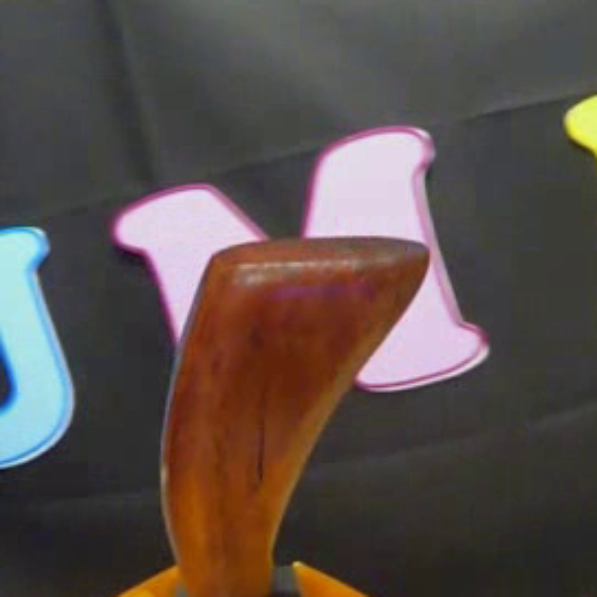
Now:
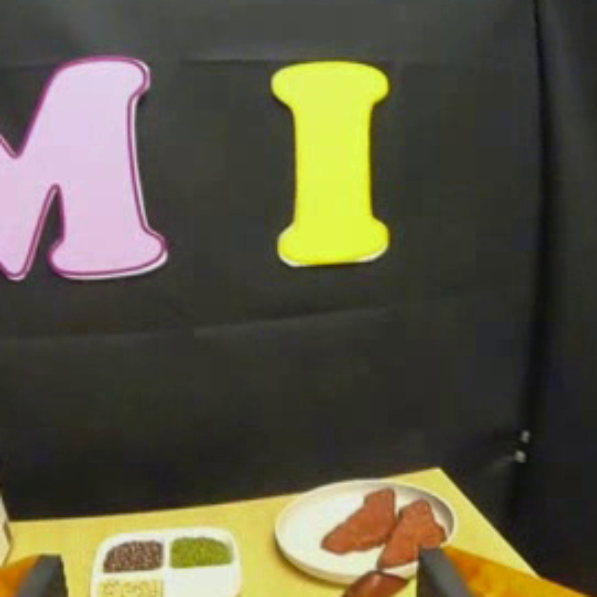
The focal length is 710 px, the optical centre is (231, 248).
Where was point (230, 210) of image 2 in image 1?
[549, 282]
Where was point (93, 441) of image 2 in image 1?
[431, 563]
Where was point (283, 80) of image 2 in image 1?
[577, 119]
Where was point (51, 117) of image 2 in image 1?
[328, 211]
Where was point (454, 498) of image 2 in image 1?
out of view
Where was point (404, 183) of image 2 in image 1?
out of view
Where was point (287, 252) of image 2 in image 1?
out of view
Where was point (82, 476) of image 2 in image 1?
out of view
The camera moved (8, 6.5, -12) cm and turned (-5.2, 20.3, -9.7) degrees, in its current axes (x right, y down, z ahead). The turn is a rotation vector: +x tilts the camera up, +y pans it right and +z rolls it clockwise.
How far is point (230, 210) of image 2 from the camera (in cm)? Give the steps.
Same point in image 1: (549, 282)
Lens distortion: too large to triangulate
Estimated depth ≈ 91.8 cm
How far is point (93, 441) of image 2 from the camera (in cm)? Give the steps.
Same point in image 1: (431, 563)
Lens distortion: too large to triangulate
Estimated depth ≈ 91.7 cm
